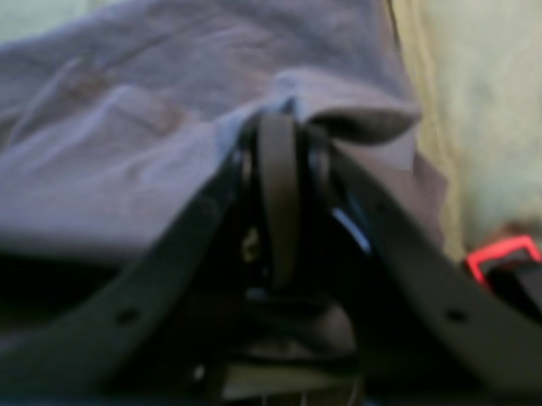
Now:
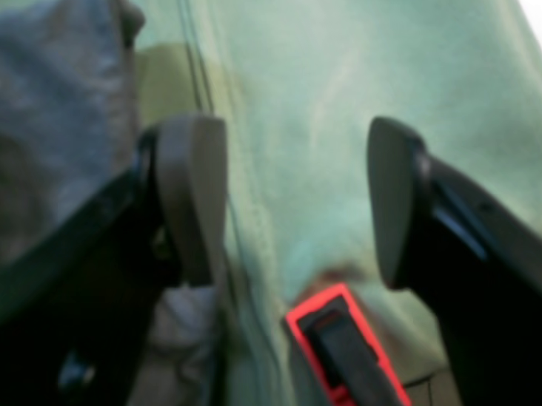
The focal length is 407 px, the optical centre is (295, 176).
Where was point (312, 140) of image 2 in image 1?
[500, 100]
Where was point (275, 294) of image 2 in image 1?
[454, 239]
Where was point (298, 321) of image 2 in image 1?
[479, 264]
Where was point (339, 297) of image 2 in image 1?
[523, 248]
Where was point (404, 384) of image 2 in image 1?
out of view
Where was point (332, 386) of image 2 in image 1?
hidden
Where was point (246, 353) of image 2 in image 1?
hidden
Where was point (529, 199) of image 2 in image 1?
out of view
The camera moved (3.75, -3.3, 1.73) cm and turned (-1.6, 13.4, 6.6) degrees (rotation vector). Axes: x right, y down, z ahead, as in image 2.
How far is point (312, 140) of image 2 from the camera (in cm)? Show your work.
In image 1: (500, 100)
Lens distortion: small
With the camera's turn undone = (500, 100) rotated by (1.6, -13.4, -6.6) degrees = (383, 79)
Parallax in x = 383 - 312 = 71 px
Pixels from centre = 383 - 295 = 88 px
Depth = (focal length × move right - pixels from centre × move ahead) / parallax = (407 × 3.75 - 88 × 1.73) / 71 = (1526.25 - 152.24) / 71 = 1374.01 / 71 = 19.4 cm
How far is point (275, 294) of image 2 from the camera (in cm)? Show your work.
In image 1: (454, 239)
Lens distortion: small
With the camera's turn undone = (454, 239) rotated by (1.6, -13.4, -6.6) degrees = (357, 212)
Parallax in x = 357 - 275 = 82 px
Pixels from centre = 357 - 295 = 62 px
Depth = (focal length × move right - pixels from centre × move ahead) / parallax = (407 × 3.75 - 62 × 1.73) / 82 = (1526.25 - 107.26) / 82 = 1418.99 / 82 = 17.3 cm
